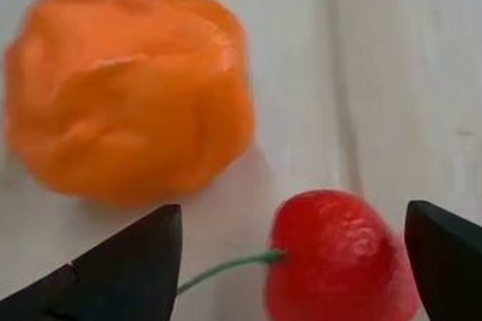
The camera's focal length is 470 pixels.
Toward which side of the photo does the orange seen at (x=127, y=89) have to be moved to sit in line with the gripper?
Right
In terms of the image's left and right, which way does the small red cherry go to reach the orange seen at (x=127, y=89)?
Left
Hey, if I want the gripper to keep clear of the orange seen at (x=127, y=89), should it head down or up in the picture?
Down
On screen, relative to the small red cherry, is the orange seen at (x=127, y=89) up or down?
Up
